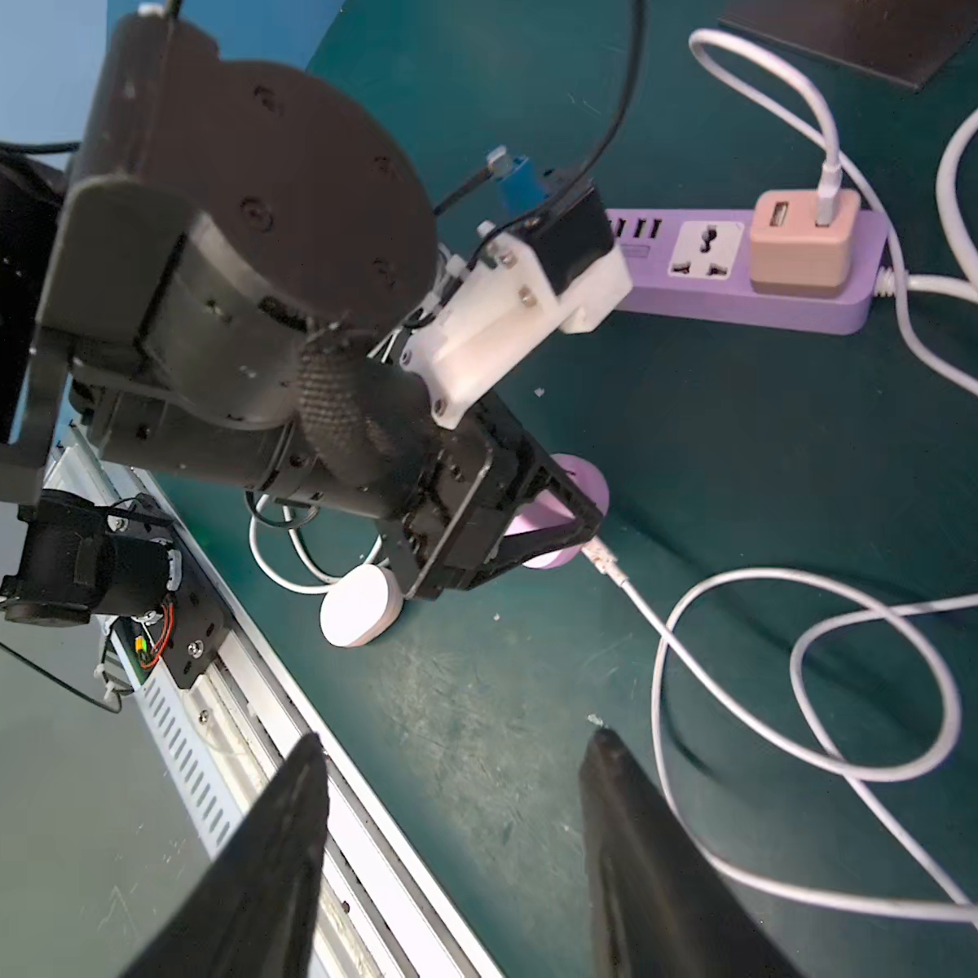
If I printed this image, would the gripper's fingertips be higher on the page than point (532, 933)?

Yes

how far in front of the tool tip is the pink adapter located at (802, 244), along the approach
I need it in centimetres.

21.3cm

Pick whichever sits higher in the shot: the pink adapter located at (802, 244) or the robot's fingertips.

The pink adapter located at (802, 244)

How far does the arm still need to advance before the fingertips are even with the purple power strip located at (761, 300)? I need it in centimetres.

24.4cm

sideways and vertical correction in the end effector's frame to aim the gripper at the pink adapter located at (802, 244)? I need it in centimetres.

Right: 16.2cm and up: 5.6cm

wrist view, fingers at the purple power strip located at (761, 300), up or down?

Up

